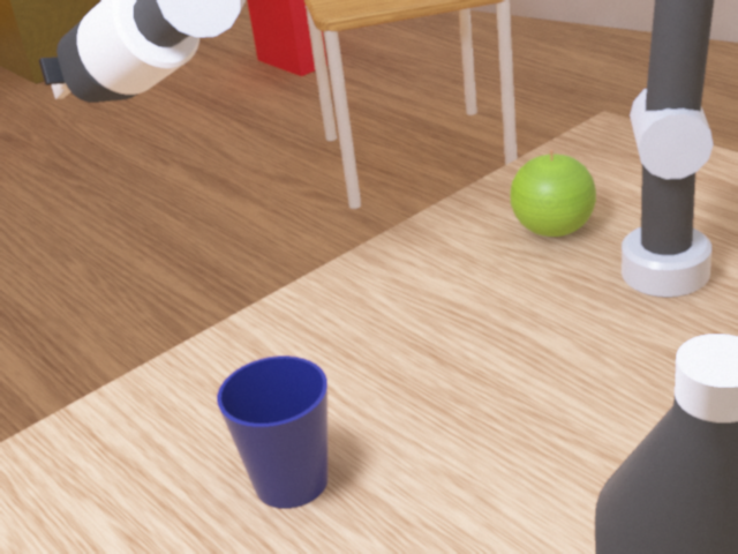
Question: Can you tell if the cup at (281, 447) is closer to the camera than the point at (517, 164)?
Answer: yes

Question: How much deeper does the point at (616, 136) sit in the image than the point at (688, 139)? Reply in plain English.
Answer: The depth gap between the point at (688, 139) and the farther point at (616, 136) is 13.4 inches.

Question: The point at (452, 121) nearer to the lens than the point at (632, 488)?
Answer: no

